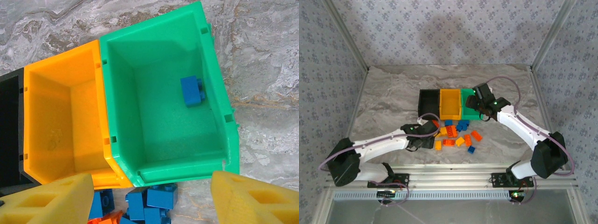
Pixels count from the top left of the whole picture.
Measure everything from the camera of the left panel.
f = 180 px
So how far is the black bin @ (x=9, y=140) from the green bin @ (x=187, y=168)? No need to be exact. Don't use digits.
=> thirty-one centimetres
Guess the length of the green bin @ (x=187, y=168). No need to be exact. Don't use digits.
=> eighteen centimetres
Which of these two is further from the camera: the yellow-orange bin @ (x=84, y=140), the green bin @ (x=187, y=168)?
=> the yellow-orange bin
How wide should I open the fingers to get around the green bin @ (x=187, y=168)? No need to be exact. Don't use digits.
=> twelve centimetres
